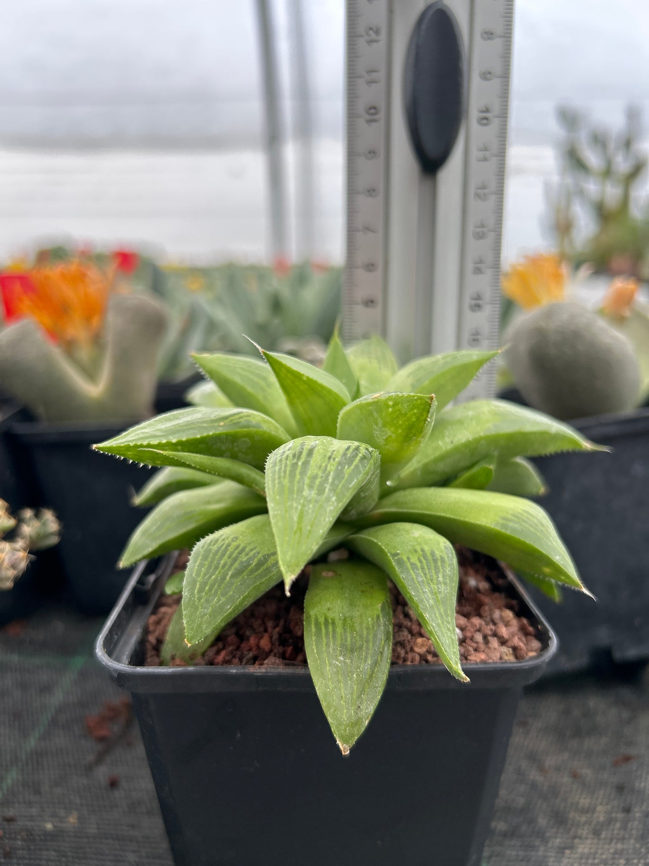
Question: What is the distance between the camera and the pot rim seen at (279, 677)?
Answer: 0.157 metres

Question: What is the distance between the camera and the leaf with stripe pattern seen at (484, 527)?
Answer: 0.169 metres

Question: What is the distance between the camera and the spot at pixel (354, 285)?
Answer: 0.244 metres

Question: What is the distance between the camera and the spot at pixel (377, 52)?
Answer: 0.222 metres

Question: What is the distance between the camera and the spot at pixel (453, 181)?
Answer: 0.229 metres

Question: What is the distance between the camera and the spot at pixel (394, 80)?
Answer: 0.223 metres

